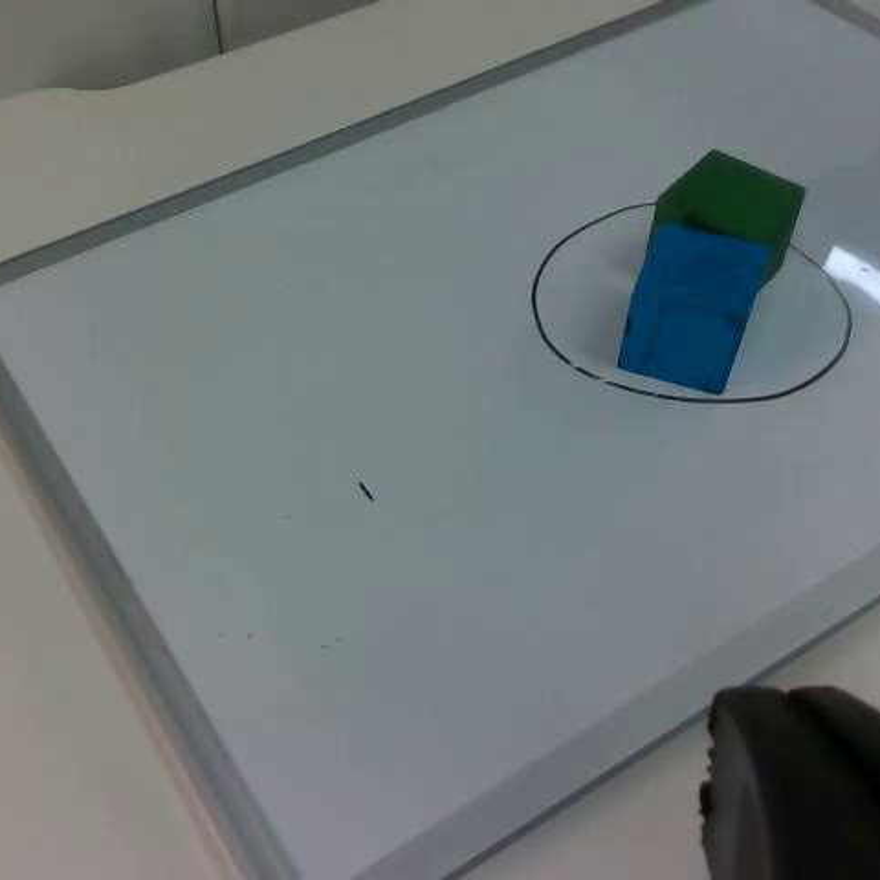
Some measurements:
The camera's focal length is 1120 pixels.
Quick check: the blue cube @ column 699, row 283 wider than 3 centimeters?
=> Yep.
Give an estimate of the distance between the blue cube @ column 699, row 283 and the circle @ column 798, row 334. Report lengths in centimeters. Number only.
=> 8.1
Give me the depth of the blue cube @ column 699, row 283. Report lengths in centimeters. Number only.
=> 48.3
